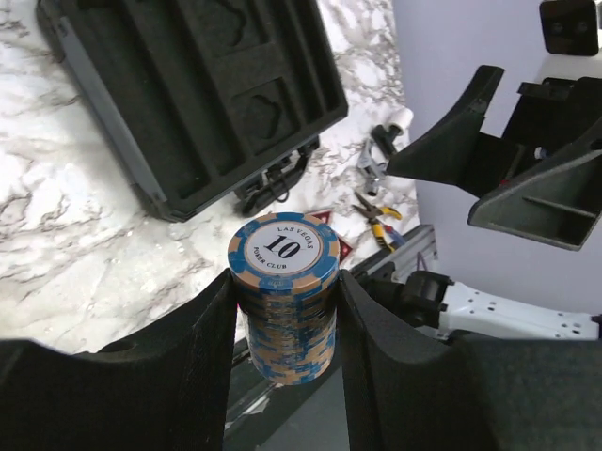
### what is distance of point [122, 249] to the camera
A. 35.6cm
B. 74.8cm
A.

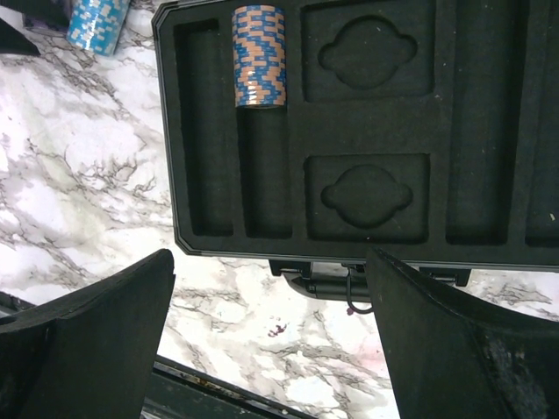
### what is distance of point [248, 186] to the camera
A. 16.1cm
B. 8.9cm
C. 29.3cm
C.

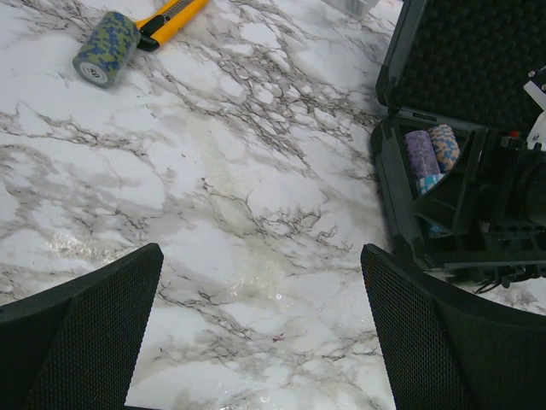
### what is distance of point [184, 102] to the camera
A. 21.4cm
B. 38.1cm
B.

